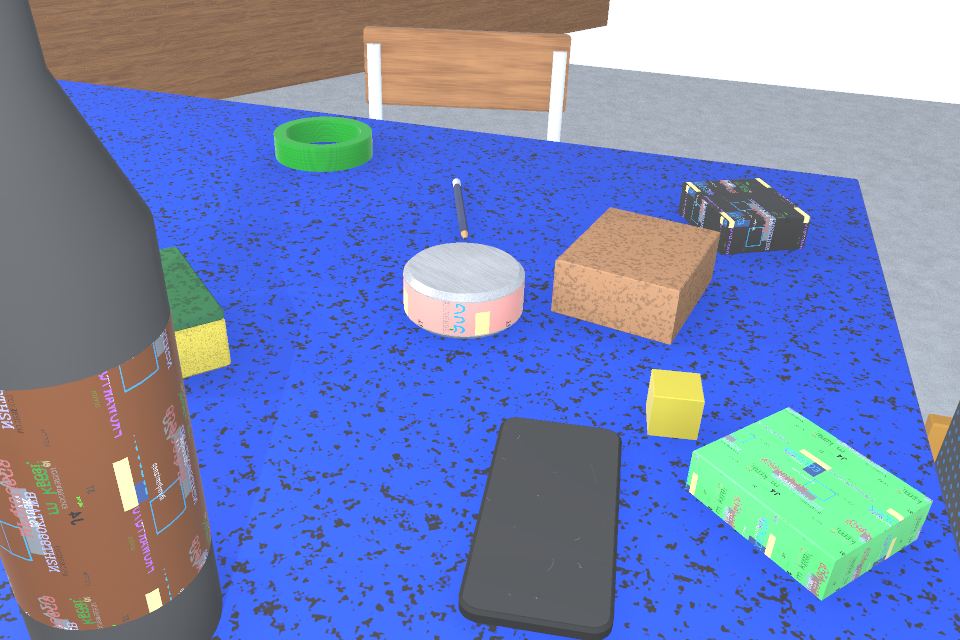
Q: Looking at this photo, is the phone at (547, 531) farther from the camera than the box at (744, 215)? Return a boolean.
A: False
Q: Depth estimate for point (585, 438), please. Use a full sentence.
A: Relative to the camera, point (585, 438) sits at a depth of 47.4 centimetres.
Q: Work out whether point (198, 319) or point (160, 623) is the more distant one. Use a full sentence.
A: Of point (198, 319) and point (160, 623), the one with the larger depth is point (198, 319).
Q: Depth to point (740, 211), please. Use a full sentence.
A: The range from the camera to point (740, 211) is 70.0 centimetres.
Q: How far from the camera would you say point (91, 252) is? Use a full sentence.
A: Seen from the camera, point (91, 252) lies at a depth of 25.4 centimetres.
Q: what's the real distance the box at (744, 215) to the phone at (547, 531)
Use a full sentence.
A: The box at (744, 215) and the phone at (547, 531) are 38.6 centimetres apart.
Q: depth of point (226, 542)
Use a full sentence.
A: The picture puts point (226, 542) at a depth of 40.9 centimetres.
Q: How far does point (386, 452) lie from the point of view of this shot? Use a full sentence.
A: The scene depth at point (386, 452) is 47.0 centimetres.
